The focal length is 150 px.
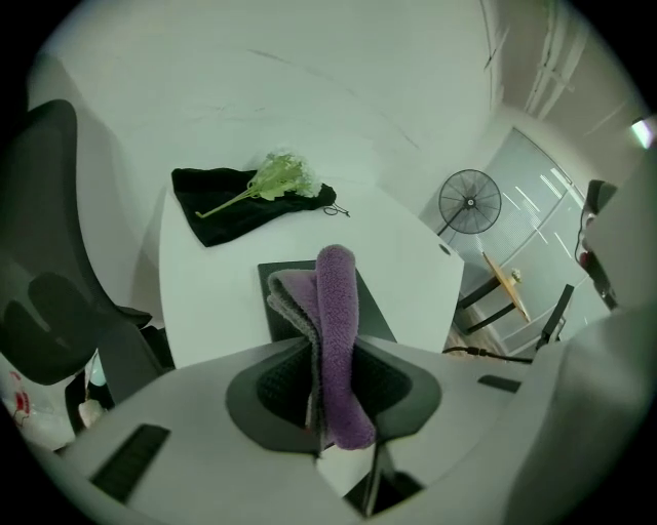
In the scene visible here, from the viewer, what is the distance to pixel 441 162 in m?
1.10

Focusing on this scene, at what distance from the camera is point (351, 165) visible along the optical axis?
582 mm

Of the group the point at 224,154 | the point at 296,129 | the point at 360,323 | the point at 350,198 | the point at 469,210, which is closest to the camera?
the point at 360,323

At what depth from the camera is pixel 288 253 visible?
0.24 metres

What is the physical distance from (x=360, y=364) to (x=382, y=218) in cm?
49.0

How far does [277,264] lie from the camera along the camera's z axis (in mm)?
208

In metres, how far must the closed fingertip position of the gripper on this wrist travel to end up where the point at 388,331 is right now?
0.12

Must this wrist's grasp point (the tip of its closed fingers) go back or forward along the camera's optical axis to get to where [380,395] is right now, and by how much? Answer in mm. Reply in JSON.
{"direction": "back", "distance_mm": 44}

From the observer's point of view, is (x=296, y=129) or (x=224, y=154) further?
(x=296, y=129)

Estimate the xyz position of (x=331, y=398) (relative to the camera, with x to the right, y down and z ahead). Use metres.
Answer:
(0.001, 0.091, 0.083)

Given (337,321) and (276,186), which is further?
(276,186)

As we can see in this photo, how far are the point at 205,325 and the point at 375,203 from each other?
2.056 feet

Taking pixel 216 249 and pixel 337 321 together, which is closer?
pixel 337 321

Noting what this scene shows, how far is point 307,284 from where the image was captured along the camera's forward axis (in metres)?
0.11

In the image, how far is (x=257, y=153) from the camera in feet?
1.11

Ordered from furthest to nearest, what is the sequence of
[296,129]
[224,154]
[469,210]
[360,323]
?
[469,210], [296,129], [224,154], [360,323]

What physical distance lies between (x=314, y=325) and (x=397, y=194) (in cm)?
123.3

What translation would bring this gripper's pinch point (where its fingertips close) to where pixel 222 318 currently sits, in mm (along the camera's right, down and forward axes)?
(-125, 8, 32)

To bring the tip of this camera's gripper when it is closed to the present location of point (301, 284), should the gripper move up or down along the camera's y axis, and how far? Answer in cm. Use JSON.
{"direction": "up", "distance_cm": 3.7}

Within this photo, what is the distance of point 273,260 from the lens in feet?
0.72

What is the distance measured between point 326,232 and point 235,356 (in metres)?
0.28

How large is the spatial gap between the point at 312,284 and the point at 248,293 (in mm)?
112

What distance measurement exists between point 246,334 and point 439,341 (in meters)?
0.31

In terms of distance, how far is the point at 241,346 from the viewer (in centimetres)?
13.3

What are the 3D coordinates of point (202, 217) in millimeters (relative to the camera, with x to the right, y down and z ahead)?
(-214, -74, 211)

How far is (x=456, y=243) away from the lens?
201.7 centimetres

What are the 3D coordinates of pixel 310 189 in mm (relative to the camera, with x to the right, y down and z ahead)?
(-46, -171, 339)
